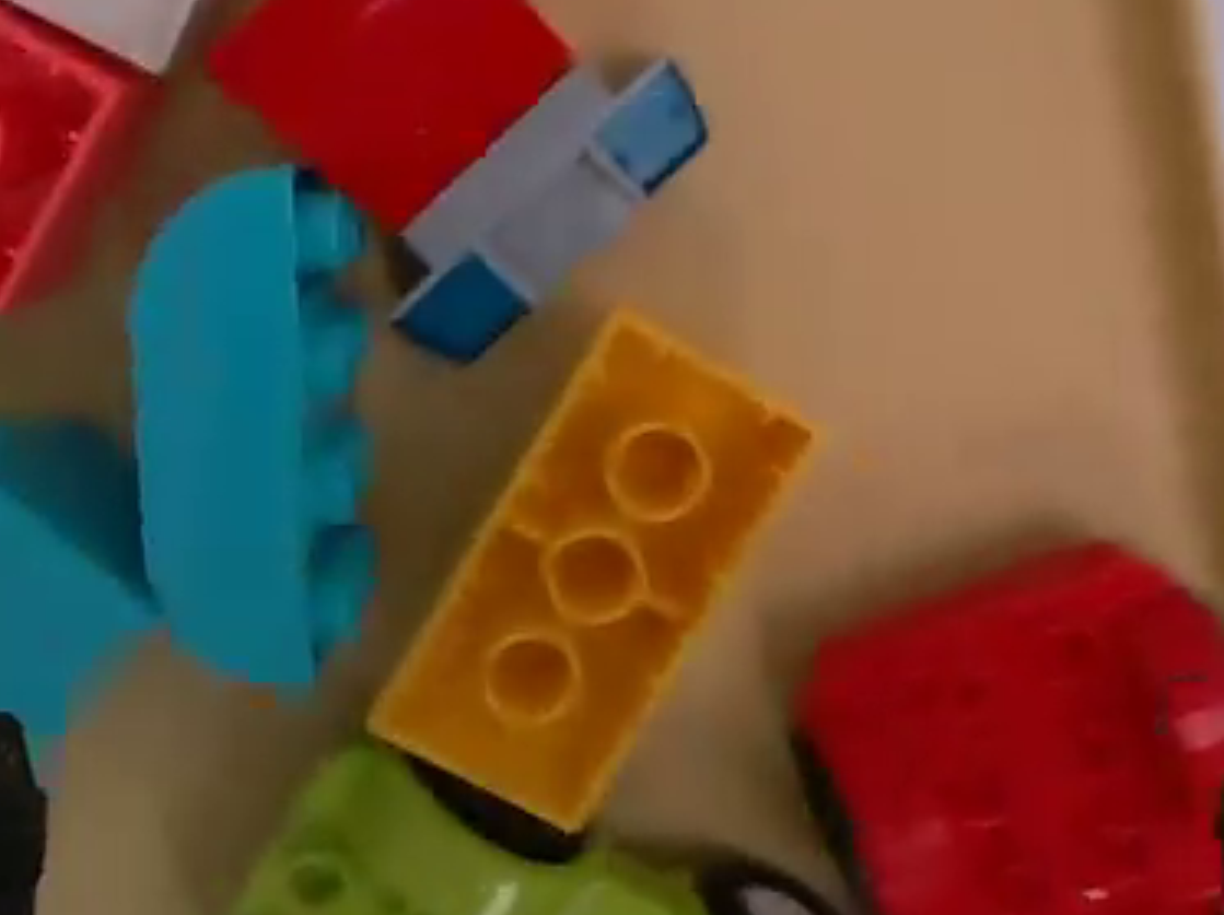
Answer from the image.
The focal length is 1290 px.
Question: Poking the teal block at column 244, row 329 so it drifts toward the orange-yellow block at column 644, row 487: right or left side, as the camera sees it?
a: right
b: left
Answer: b

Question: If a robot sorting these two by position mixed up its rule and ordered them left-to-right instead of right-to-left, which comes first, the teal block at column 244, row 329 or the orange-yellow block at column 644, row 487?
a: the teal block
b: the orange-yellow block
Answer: a

